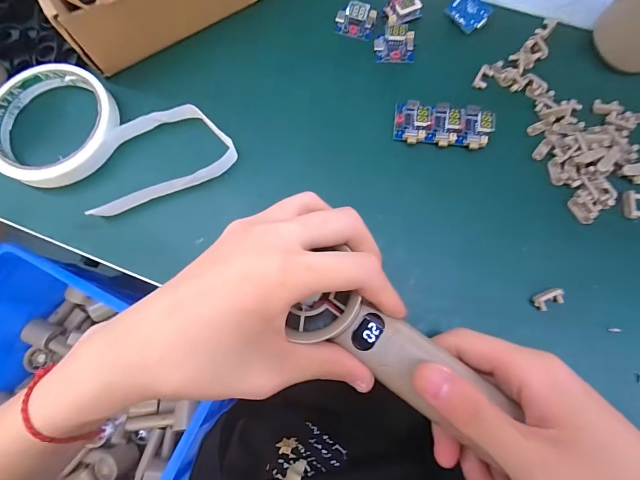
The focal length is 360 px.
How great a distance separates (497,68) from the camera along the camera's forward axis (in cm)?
26.6

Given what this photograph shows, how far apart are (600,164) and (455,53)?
0.13m

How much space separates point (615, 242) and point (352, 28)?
24.6 cm

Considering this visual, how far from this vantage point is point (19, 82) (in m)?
0.26

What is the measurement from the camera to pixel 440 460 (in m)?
0.19

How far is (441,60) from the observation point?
0.902ft

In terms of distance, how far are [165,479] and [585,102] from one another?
0.68 meters

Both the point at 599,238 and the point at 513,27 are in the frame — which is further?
the point at 513,27

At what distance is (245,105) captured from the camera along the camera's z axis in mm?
269

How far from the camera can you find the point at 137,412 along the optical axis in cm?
71.9

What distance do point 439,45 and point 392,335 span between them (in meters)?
0.23

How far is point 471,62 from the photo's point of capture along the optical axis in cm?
27.2

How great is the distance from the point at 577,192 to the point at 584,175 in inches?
0.50

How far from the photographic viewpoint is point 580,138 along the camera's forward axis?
248 millimetres

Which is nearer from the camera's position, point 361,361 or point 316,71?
point 361,361

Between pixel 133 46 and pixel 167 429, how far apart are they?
0.74 m

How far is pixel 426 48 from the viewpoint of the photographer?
27.8 centimetres

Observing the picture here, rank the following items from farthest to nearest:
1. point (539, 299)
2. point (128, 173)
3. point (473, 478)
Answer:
point (128, 173), point (539, 299), point (473, 478)

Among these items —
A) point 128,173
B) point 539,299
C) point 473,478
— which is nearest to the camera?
point 473,478

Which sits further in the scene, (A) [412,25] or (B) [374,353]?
(A) [412,25]

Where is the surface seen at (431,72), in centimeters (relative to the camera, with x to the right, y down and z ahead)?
(8.6, -12.8, 27.3)

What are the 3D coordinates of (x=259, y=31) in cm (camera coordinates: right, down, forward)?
(-4.9, -16.7, 28.4)

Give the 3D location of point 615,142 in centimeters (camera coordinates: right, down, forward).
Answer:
(20.3, -6.7, 24.5)
